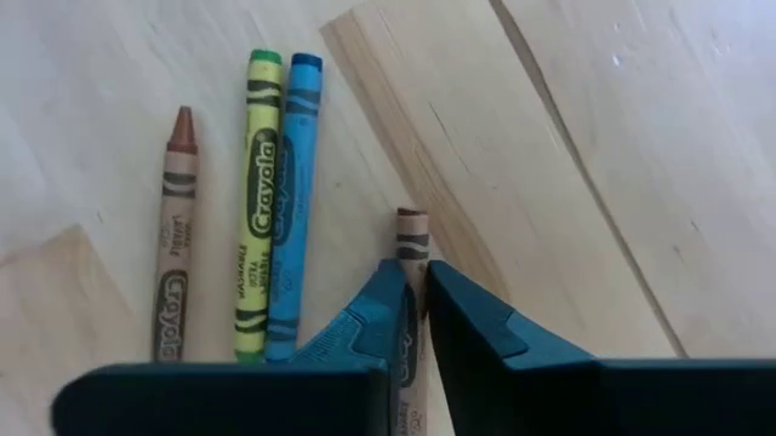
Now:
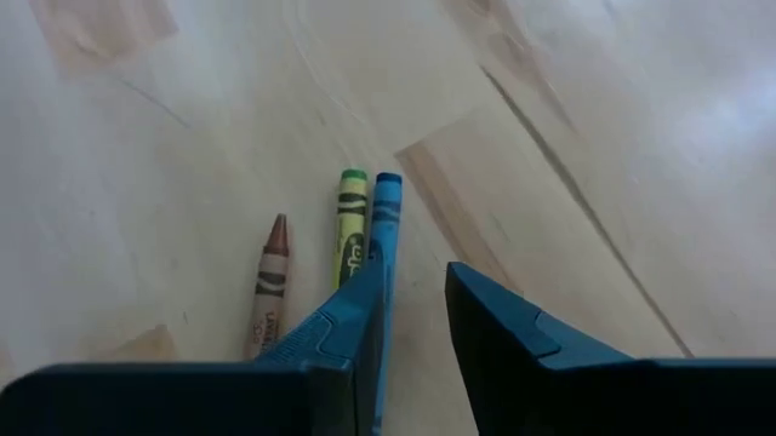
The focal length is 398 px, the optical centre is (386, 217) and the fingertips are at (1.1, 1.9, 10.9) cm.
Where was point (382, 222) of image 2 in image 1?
[295, 114]
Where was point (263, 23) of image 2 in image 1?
out of view
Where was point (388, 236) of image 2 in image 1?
[302, 132]
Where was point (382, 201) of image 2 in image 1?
[297, 89]
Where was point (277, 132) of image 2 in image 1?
out of view
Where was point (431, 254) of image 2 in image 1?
[355, 149]
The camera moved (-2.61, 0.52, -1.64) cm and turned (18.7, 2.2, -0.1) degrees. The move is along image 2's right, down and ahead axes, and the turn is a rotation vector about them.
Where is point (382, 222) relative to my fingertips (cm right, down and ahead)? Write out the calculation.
Match in image 1: (295, 114)
Lens distortion: small
Without the rotation = (295, 114) rotated by (-18.7, -2.2, 0.1) degrees = (282, 246)
Parallax in x = 282 - 382 = -100 px
Pixels from centre = 282 - 386 = -104 px
Depth = (focal length * move right - pixels from centre * move ahead) / parallax = (398 * (-2.61) - (-104) * (-1.64)) / (-100) = (-1038.78 - 170.56) / (-100) = -1209.34 / (-100) = 12.1 cm
Right of the camera = (x - centre x) * depth / focal length = (382 - 386) * 12.1 / 398 = -0.1 cm
Down from the camera = (y - centre y) * depth / focal length = (222 - 217) * 12.1 / 398 = 0.2 cm
Offset = (right, down, depth) - fingertips = (-0.1, 0.2, 12.1) - (1.1, 1.9, 10.9) = (-1.2, -1.7, 1.2) cm
Is that point where the fingertips would close? no
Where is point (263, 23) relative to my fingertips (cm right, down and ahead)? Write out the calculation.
Match in image 1: out of view, so can't triangulate
Depth by eye: about 14.0 cm
Right of the camera = (x - centre x) * depth / focal length = (263 - 386) * 14.0 / 398 = -4.3 cm
Down from the camera = (y - centre y) * depth / focal length = (23 - 217) * 14.0 / 398 = -6.8 cm
Offset = (right, down, depth) - fingertips = (-4.3, -6.8, 14.0) - (1.1, 1.9, 10.9) = (-5.4, -8.7, 3.1) cm
Is that point where the fingertips would close? no
